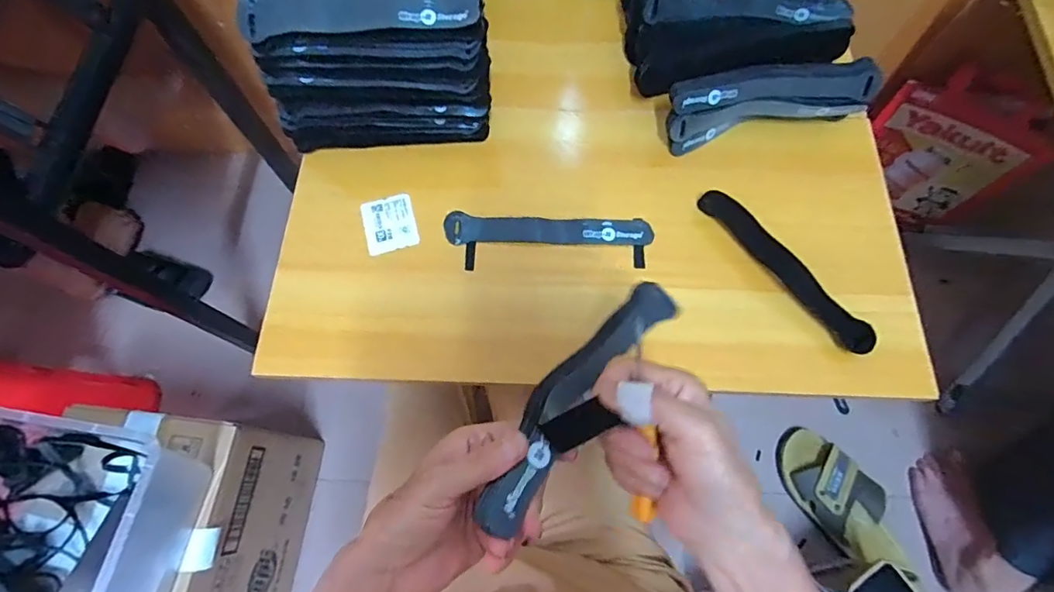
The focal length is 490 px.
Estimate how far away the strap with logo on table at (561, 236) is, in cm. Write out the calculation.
Edges: (443, 230), (653, 240)
Physical span ≈ 20.3 cm
Apparent span = √((653 - 443)² + (240 - 230)²) = 210 px
Distance = focal length · physical span / apparent span = 490 · 20.3 / 210 = 47.4 cm
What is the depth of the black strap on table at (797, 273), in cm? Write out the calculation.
Edges: (703, 194), (871, 351)
Physical span ≈ 21.5 cm
Apparent span = √((871 - 703)² + (351 - 194)²) = 230 px
Distance = focal length · physical span / apparent span = 490 · 21.5 / 230 = 45.8 cm
